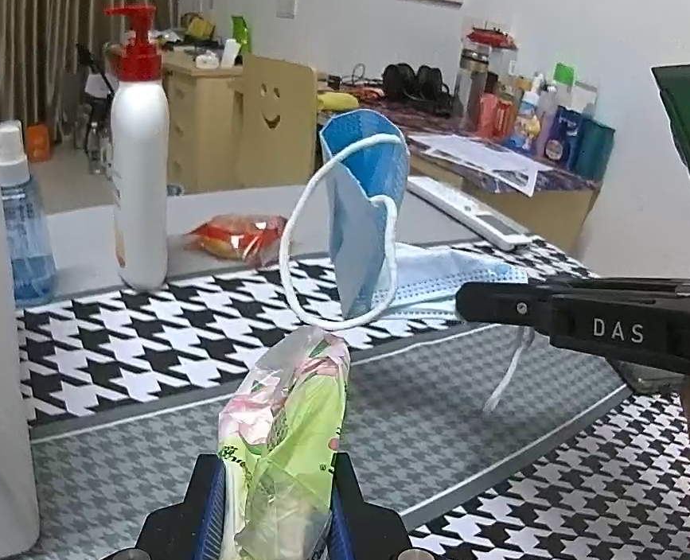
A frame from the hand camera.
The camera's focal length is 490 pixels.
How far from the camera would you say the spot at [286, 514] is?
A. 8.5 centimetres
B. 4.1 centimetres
A
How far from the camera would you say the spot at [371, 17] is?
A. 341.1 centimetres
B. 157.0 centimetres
B
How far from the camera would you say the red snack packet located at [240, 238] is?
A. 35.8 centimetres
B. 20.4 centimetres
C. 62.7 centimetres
A
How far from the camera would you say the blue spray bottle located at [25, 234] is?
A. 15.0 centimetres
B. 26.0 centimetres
B
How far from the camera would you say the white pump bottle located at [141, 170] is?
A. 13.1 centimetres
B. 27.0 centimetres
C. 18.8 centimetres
B
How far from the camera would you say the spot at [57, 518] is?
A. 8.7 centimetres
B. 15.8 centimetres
B
